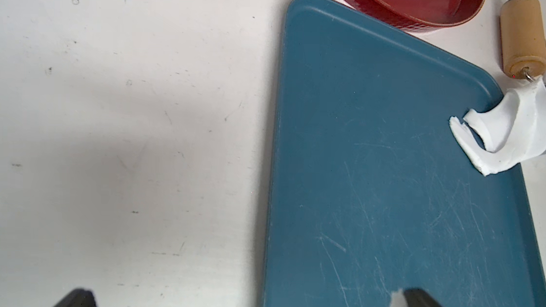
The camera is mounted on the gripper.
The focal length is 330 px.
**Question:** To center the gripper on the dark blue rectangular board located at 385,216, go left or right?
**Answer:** Right

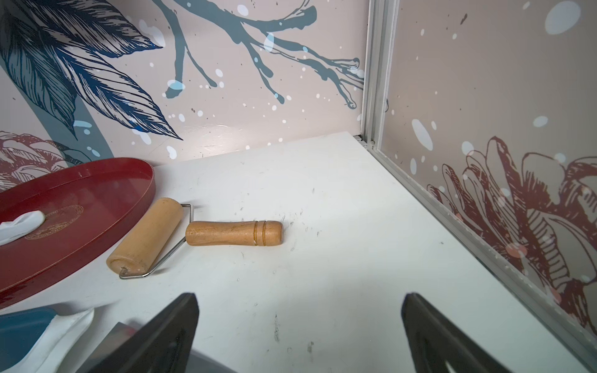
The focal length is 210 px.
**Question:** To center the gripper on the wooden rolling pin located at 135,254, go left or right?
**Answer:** Left

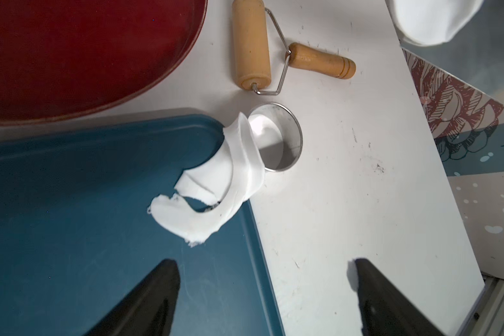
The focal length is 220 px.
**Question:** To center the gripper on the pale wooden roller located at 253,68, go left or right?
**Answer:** Left

